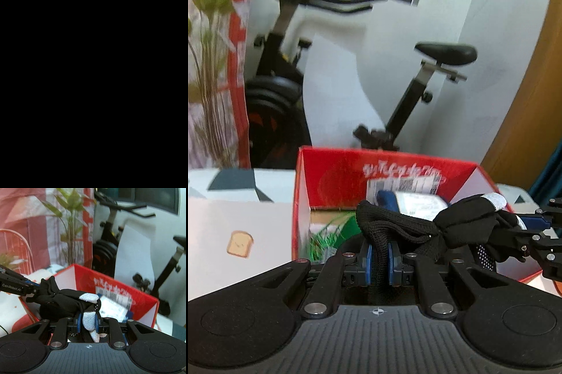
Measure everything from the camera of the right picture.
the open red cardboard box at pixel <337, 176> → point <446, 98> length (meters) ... 0.942
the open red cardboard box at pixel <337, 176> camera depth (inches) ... 12.4
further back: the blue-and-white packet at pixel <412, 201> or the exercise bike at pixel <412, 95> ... exercise bike
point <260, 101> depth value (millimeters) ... 696
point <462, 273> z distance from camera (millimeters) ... 77
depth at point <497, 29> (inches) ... 23.6
